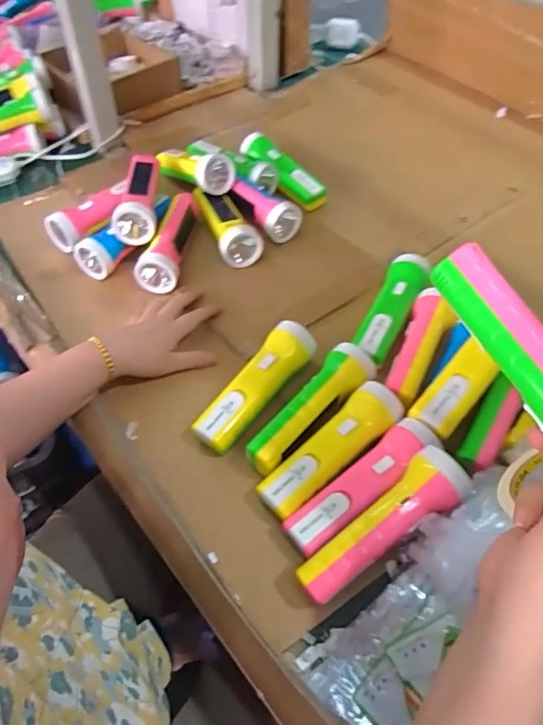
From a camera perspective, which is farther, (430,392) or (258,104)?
(258,104)

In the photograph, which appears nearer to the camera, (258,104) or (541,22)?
(541,22)

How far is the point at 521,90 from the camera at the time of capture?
1004 mm

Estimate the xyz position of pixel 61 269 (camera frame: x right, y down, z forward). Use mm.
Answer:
(-294, -128, 709)

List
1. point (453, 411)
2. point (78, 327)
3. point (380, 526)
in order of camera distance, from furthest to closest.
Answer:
point (78, 327) > point (453, 411) > point (380, 526)

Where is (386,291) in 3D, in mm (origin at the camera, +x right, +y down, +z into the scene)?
(141, -86, 638)

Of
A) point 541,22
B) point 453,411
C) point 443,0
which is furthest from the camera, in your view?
point 443,0

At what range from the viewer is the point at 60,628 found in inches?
12.06

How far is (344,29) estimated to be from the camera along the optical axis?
4.047 feet

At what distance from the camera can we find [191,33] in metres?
1.197

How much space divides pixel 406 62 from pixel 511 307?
1068 mm

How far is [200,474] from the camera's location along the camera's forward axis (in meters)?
0.525

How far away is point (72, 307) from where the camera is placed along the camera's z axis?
26.22 inches

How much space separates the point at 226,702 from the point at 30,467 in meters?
0.368

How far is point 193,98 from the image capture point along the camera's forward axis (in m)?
1.035

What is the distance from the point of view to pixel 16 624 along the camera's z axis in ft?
0.917

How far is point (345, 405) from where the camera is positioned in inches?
20.38

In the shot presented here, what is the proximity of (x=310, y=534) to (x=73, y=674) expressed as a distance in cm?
22.4

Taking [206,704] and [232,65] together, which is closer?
[206,704]

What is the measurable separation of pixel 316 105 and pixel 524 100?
393 mm

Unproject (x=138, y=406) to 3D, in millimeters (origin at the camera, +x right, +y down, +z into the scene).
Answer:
(-151, 50, 573)

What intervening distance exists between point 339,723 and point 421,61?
1.212 m

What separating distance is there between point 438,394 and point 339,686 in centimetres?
27.0
